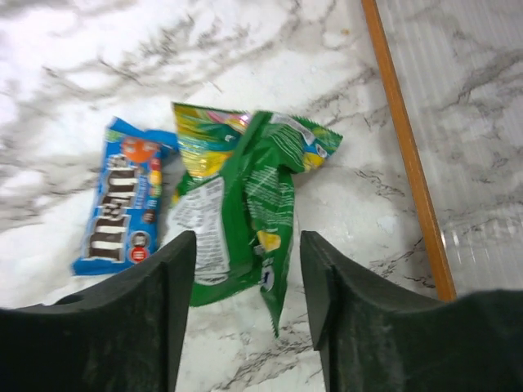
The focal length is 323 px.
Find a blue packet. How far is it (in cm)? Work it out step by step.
Pixel: (123, 205)
Edges: (96, 197), (159, 213)
Span in pixels = sqrt((159 - 96)^2 + (213 - 197)^2) = 65 px
Real span ≈ 5.1 cm
Distance from the camera = focal length * real span / span in pixels = 323 * 5.1 / 65 = 25.3 cm
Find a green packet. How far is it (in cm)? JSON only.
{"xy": [245, 220], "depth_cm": 19.8}
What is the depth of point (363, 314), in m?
0.066
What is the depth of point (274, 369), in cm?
22.5
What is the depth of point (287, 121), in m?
0.226
